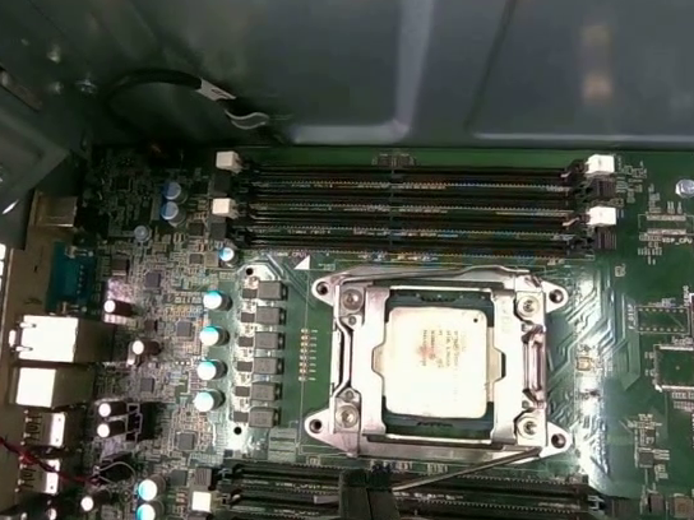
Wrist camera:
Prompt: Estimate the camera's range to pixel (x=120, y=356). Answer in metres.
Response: 0.211

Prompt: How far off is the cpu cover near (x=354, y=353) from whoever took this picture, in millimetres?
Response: 200

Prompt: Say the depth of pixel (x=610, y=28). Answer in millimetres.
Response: 144

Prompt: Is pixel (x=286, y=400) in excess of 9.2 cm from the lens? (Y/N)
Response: Y

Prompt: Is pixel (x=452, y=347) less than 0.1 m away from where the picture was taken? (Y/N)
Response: N

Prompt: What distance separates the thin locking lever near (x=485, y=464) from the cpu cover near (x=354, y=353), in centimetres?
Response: 6.6

